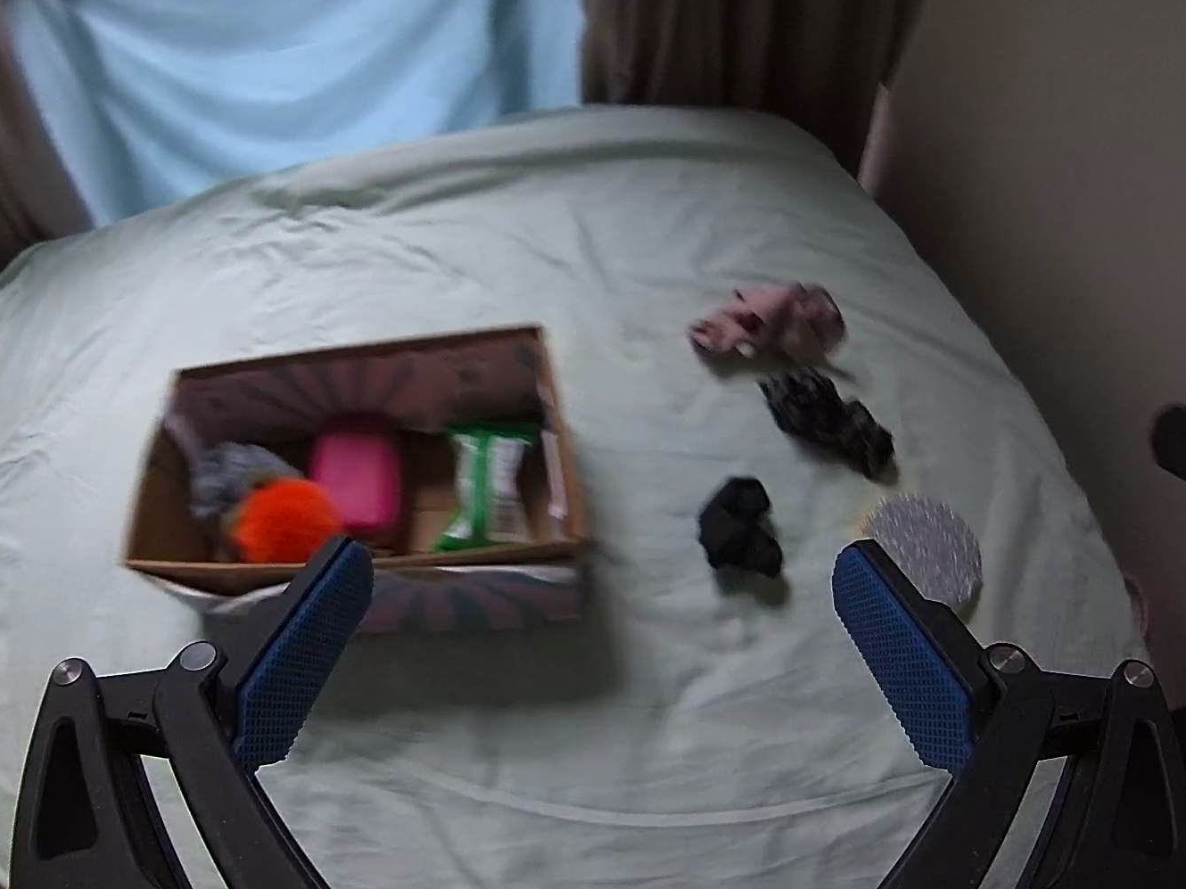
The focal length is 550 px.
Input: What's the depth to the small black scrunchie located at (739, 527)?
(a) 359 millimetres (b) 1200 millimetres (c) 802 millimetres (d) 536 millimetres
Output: (a)
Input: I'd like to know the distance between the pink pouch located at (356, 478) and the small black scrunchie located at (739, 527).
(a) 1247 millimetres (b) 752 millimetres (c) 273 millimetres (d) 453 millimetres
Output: (c)
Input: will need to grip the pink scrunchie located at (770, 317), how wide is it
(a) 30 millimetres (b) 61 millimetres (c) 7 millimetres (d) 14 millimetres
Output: (b)
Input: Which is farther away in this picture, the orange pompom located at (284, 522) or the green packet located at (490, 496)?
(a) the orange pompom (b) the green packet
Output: (b)
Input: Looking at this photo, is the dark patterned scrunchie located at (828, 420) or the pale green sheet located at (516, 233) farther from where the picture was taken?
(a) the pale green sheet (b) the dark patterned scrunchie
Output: (a)
